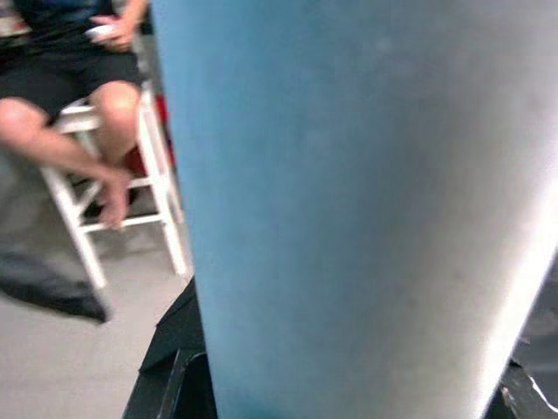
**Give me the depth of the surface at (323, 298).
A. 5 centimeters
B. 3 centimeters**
A

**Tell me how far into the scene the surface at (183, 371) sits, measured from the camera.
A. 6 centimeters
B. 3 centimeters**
A

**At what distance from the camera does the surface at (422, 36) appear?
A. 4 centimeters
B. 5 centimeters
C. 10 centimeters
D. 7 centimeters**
A

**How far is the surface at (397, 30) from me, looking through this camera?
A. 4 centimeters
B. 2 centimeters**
A

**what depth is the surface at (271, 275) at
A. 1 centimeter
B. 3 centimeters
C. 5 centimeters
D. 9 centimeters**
C

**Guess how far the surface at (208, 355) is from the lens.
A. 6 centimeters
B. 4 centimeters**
A

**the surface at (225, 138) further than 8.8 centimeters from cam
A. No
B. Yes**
A

